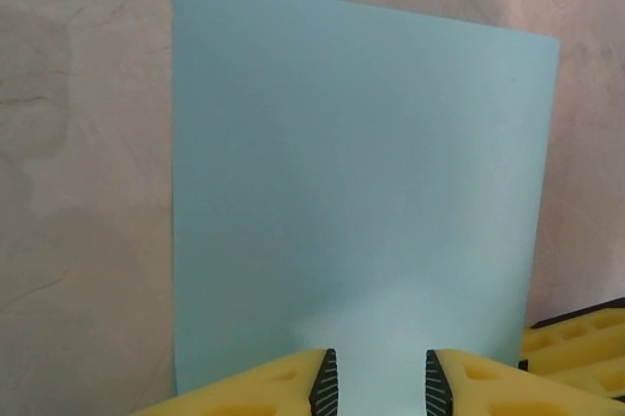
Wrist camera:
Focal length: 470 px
Query: How far is the paper at <361, 144> in front of your fingers, counting only the gripper's forward direction?
[a] 0.057 m [b] 0.111 m [c] 0.015 m [d] 0.029 m
Result: d
Query: Please tell me if, in the camera image, the end effector must shift up or down to be aimed at the paper at <361, 144>.
[a] down [b] up
Result: b
Query: how much to nudge the hand left or right for the paper at <361, 144>
Use m.
Result: 0.004 m to the left
